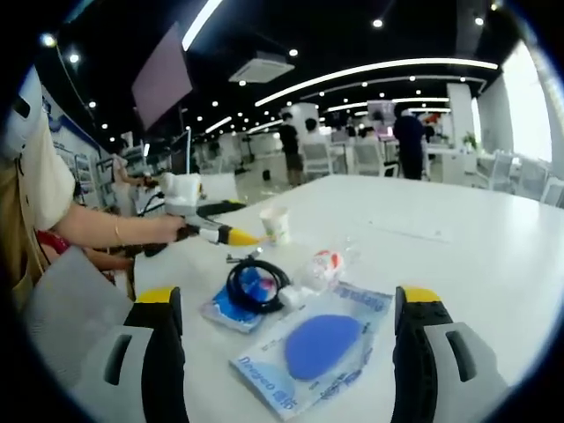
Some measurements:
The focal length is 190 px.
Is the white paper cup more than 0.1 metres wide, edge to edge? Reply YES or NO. NO.
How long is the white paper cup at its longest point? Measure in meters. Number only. 0.096
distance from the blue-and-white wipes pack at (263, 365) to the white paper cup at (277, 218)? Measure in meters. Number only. 0.311
